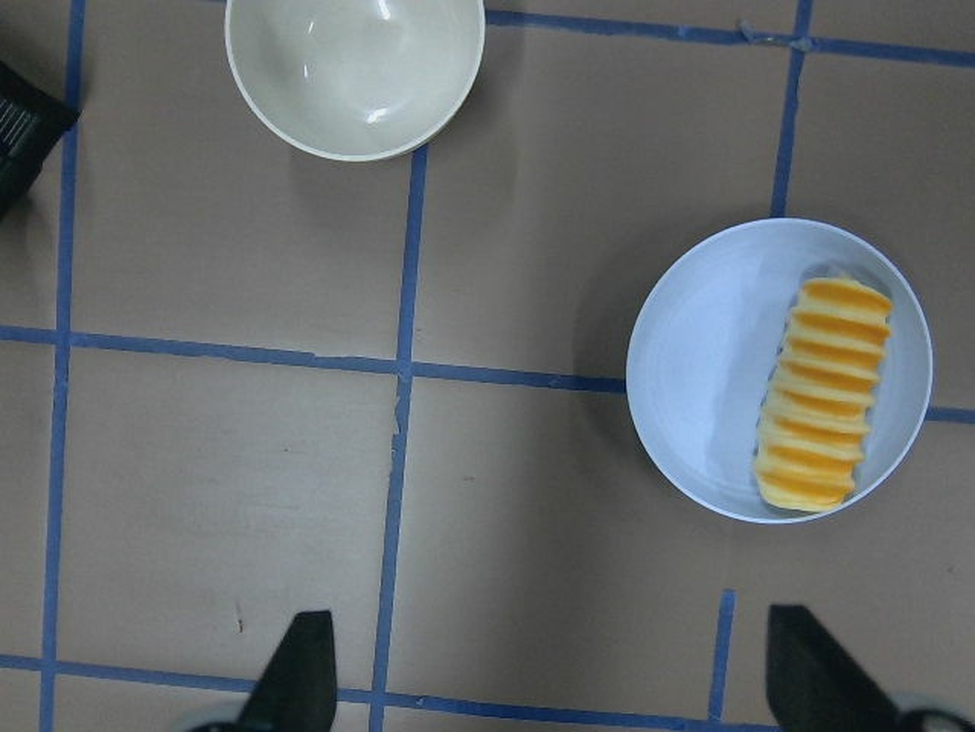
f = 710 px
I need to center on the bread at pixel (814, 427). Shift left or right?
Right.
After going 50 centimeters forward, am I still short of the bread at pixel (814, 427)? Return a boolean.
False
